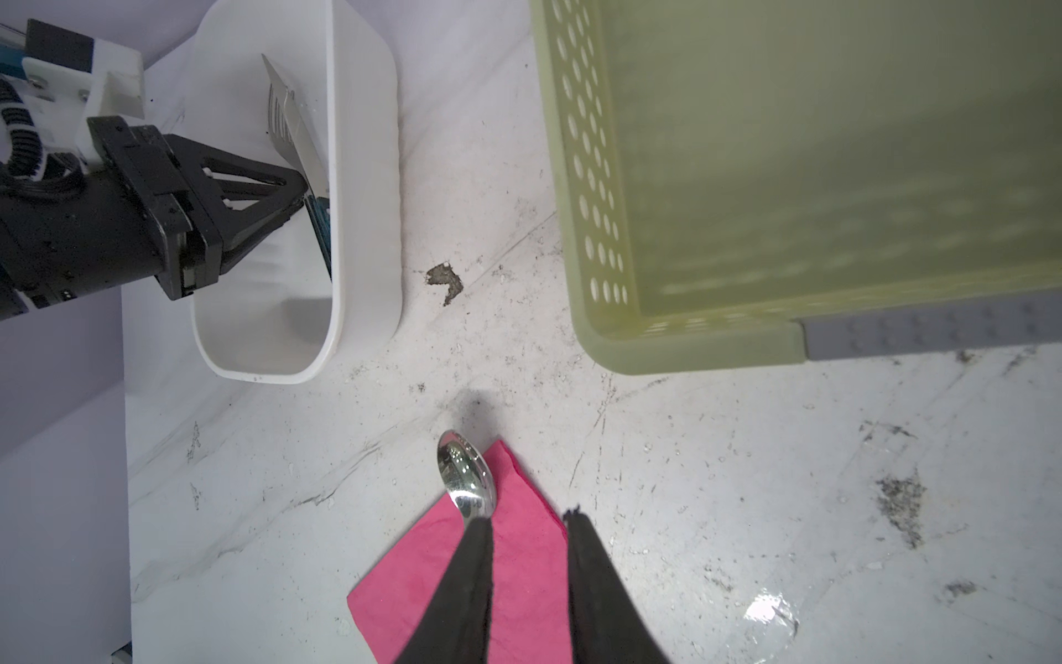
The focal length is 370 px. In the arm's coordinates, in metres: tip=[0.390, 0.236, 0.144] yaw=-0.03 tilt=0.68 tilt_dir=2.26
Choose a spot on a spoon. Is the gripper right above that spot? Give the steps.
Spoon: at (462, 466)
Going straight down, the gripper lands at: (626, 424)
Error right in the picture: about -0.091 m
Error up in the picture: about -0.028 m
Picture right, in the arm's axes = (cos(yaw), sin(yaw)) = (cos(-0.03), sin(-0.03)) = (1.000, -0.030)
Picture up, in the arm's axes = (-sin(yaw), cos(yaw)) = (0.030, 1.000)
Move = error right * picture right + error up * picture up = -0.091 * (1.000, -0.030) + (-0.028) * (0.030, 1.000) = (-0.092, -0.025) m
Target = tip + move = (0.390, 0.236) + (-0.092, -0.025) = (0.298, 0.211) m
Length of the move = sqrt((-0.092)^2 + (-0.025)^2) = 0.095 m
Lined up (within 0.02 m)? 0.095 >= 0.02, so no
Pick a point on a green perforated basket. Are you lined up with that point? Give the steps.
Green perforated basket: at (805, 160)
Going straight down, the gripper lands at: (626, 424)
Error right in the picture: about 0.082 m
Error up in the picture: about 0.119 m
Picture right, in the arm's axes = (cos(yaw), sin(yaw)) = (cos(-0.03), sin(-0.03)) = (1.000, -0.030)
Picture up, in the arm's axes = (-sin(yaw), cos(yaw)) = (0.030, 1.000)
Move = error right * picture right + error up * picture up = 0.082 * (1.000, -0.030) + 0.119 * (0.030, 1.000) = (0.086, 0.117) m
Target = tip + move = (0.390, 0.236) + (0.086, 0.117) = (0.476, 0.353) m
Length of the move = sqrt(0.086^2 + 0.117^2) = 0.145 m
Lined up (within 0.02 m)? 0.145 >= 0.02, so no
